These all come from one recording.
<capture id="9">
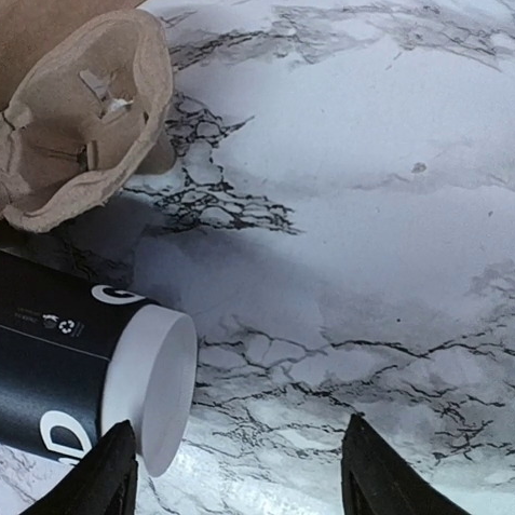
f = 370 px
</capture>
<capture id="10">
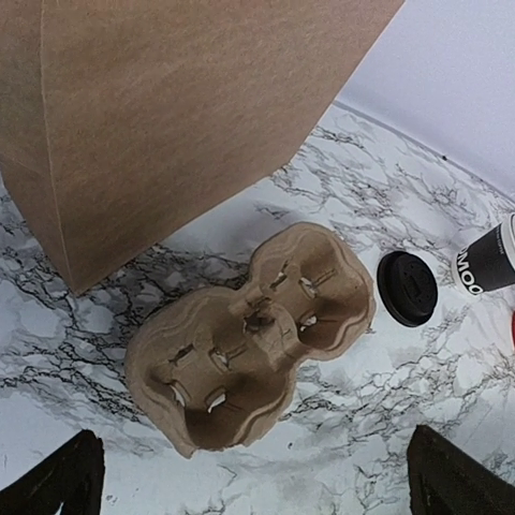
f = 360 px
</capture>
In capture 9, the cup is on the left.
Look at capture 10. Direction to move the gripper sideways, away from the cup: left.
